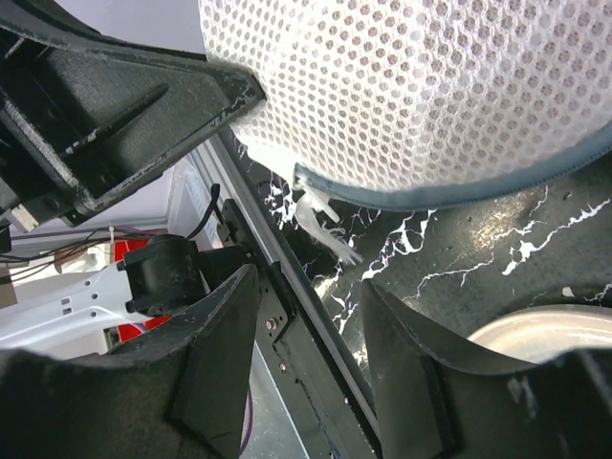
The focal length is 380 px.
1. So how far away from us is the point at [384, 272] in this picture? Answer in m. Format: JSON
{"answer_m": 0.313}
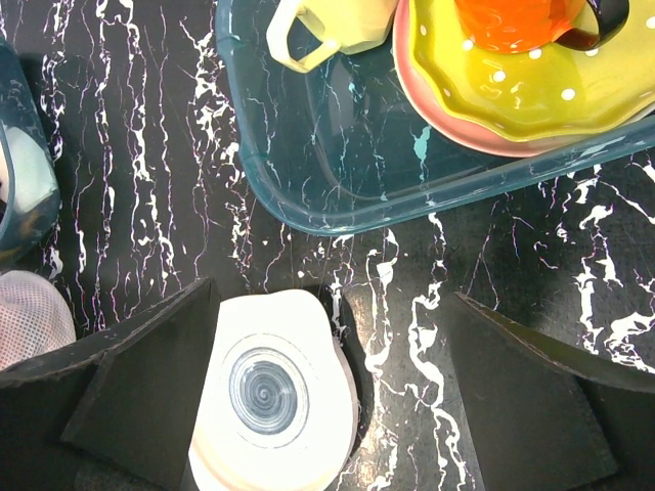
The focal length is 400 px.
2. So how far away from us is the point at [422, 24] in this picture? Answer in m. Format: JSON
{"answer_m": 0.296}
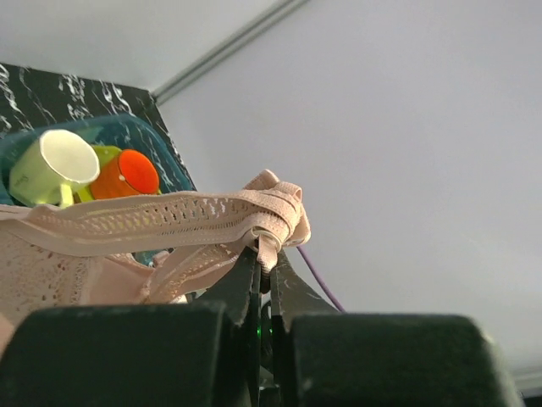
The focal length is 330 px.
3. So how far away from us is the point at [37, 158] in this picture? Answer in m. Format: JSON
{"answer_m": 0.423}
